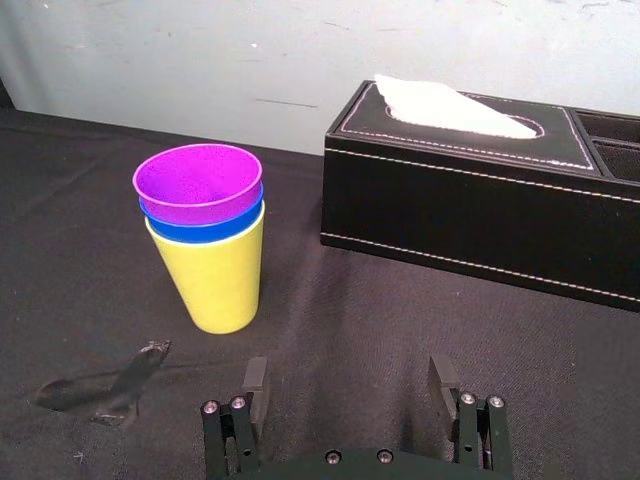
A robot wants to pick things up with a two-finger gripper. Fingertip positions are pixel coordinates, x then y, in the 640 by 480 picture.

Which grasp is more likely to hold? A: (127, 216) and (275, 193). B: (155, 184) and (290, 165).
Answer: A

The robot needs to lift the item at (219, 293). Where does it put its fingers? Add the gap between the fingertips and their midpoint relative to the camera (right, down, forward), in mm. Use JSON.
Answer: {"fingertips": [[125, 231], [282, 206]], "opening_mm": 84, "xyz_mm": [-63, -15, 215]}

